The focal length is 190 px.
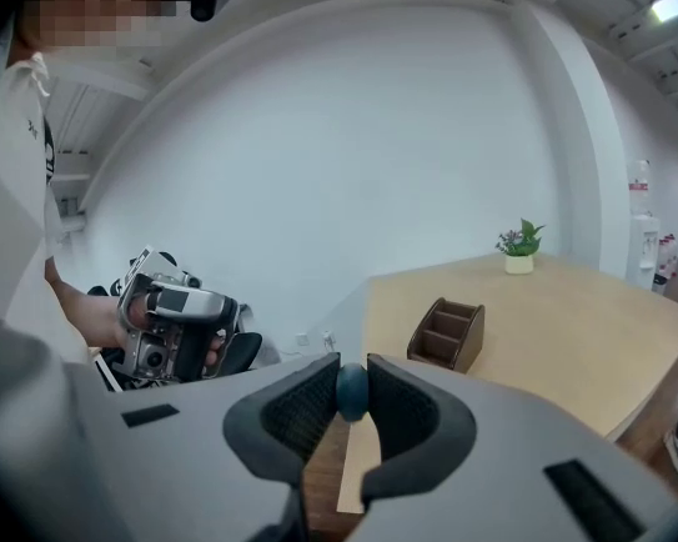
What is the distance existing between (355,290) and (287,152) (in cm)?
87.5

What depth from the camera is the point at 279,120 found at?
34.92 inches

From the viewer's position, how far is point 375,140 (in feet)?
2.761

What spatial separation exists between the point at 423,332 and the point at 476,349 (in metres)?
0.117

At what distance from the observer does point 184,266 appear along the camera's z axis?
1.262 m

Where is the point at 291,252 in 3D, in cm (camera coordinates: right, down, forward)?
(-27.9, -10.5, 108.8)

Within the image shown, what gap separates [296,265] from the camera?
110.3 cm

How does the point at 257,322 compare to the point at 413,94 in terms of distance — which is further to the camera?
the point at 257,322

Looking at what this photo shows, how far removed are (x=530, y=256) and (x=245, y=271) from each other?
1.507m

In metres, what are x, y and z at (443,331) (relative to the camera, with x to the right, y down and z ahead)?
(0.216, 0.128, 0.347)

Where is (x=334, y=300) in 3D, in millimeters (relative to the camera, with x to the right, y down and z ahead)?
(-31, 177, 1126)

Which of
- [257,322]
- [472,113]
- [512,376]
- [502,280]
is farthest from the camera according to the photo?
[257,322]

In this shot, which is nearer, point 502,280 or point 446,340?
point 446,340

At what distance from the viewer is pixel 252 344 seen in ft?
3.691

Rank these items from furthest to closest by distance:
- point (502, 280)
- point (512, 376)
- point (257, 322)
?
point (257, 322) → point (502, 280) → point (512, 376)

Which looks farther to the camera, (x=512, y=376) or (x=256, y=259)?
(x=256, y=259)

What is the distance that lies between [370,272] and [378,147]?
26.76 inches

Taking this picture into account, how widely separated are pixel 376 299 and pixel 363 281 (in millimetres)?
305

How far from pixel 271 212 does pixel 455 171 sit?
41.29 inches

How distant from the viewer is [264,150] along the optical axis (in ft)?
3.113

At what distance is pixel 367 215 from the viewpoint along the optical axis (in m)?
0.960

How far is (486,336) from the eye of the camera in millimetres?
367

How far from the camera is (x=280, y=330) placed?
4.107 feet
